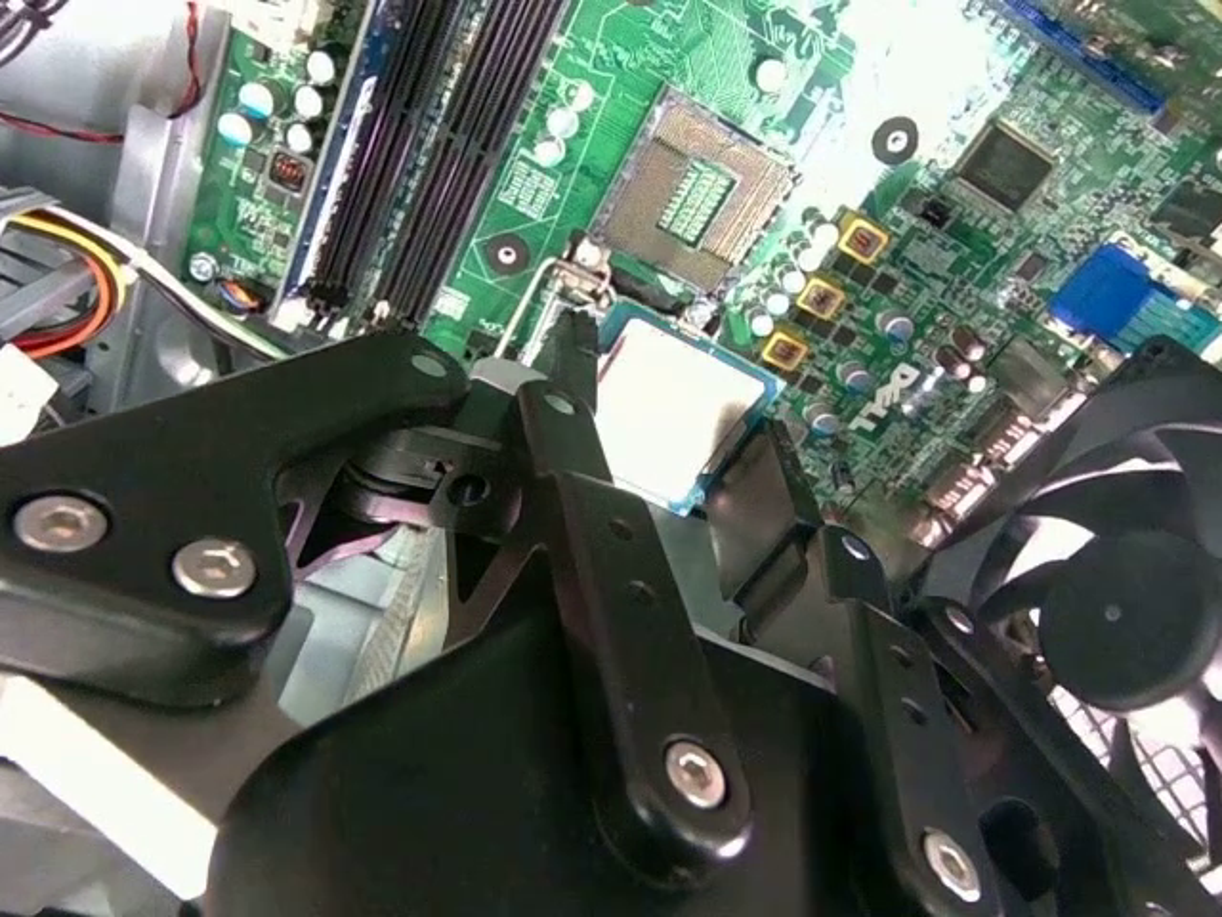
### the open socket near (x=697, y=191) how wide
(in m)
0.041 metres

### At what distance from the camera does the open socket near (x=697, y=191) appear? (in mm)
199 millimetres

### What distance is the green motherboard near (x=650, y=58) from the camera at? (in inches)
7.2 inches

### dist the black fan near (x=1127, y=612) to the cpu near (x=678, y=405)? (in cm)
9.8 centimetres

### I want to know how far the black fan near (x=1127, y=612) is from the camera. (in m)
0.148 metres

